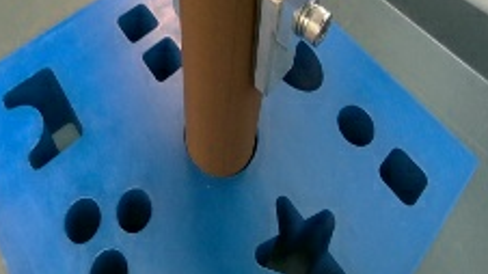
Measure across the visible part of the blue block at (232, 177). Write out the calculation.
True size: about 24.8 cm
Endpoints: (4, 261), (424, 108)
Apparent size = sqrt((424 - 4)^2 + (261 - 108)^2) = 447 px
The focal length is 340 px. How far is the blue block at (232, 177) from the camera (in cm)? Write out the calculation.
Distance from the camera = focal length * true size / apparent size = 340 * 24.8 / 447 = 18.9 cm
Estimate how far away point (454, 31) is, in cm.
29.8
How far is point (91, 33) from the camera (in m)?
0.23
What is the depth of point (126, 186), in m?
0.18
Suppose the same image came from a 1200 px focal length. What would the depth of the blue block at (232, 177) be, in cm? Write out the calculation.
Distance from the camera = focal length * true size / apparent size = 1200 * 24.8 / 447 = 66.6 cm
